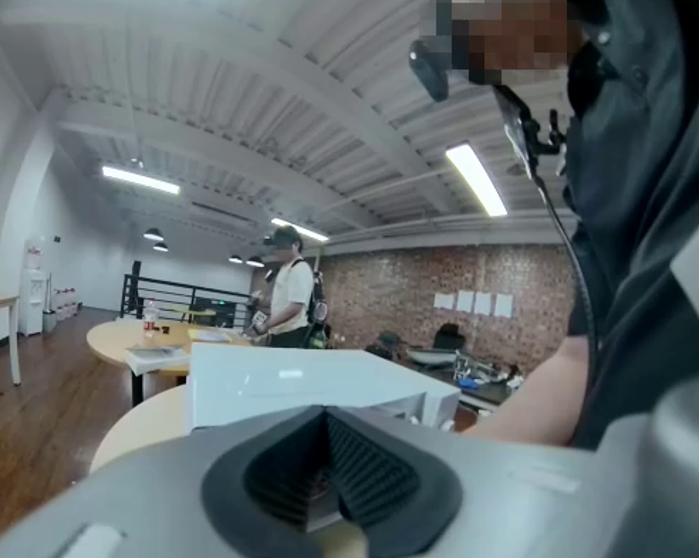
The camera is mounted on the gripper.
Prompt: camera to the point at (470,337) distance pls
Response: 2674 mm

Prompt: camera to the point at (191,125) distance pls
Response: 1855 mm

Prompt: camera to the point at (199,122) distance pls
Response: 1840 mm

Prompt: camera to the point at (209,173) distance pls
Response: 2968 mm

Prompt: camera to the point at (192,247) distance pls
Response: 4301 mm

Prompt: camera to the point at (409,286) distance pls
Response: 3559 mm

